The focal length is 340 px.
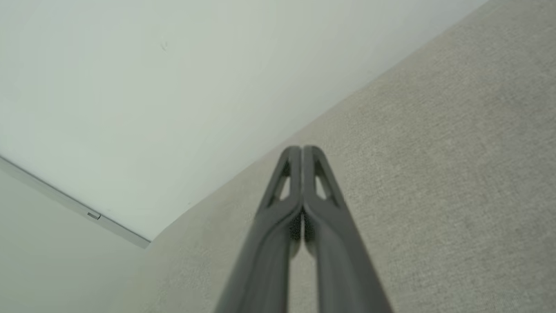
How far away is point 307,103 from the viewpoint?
2.311 ft

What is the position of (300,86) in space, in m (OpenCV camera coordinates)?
(0.046, -0.144, 0.684)

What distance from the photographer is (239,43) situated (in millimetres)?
647

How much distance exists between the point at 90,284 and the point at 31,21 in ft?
2.556

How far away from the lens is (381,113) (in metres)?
0.376

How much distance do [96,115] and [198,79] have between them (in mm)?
299

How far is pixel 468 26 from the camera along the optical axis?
363 millimetres

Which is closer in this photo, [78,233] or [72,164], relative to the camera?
[72,164]

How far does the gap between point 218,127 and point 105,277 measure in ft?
2.237

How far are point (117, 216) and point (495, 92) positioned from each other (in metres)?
1.089

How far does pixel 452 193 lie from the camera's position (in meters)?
0.238

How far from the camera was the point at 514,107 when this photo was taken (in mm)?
241

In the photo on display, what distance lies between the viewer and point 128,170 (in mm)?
933

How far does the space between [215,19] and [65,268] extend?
90.1 centimetres

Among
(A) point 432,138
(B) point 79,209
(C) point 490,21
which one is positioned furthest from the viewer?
(B) point 79,209

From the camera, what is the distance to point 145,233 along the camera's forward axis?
1119 mm

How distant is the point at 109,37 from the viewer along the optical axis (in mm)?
689

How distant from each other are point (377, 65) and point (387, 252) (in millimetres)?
461

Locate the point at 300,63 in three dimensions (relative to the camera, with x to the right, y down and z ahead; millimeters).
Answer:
(45, -183, 652)

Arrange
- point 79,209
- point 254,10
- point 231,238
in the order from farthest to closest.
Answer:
1. point 79,209
2. point 254,10
3. point 231,238

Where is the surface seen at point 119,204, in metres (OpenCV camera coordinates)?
(-0.472, 0.140, 1.038)

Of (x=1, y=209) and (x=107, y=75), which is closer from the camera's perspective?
(x=107, y=75)

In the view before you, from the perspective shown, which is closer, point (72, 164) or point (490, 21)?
point (490, 21)
